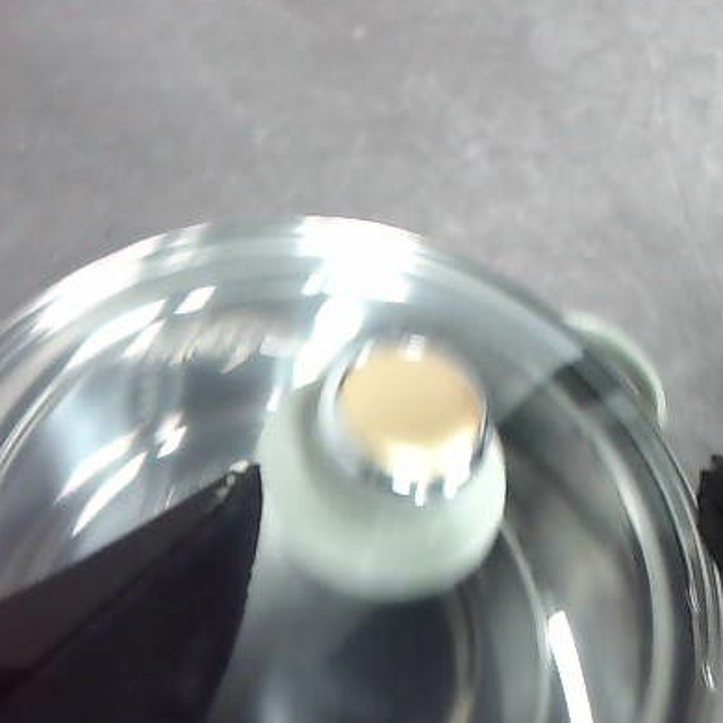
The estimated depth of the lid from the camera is 359 mm.
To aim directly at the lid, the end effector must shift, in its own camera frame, down.
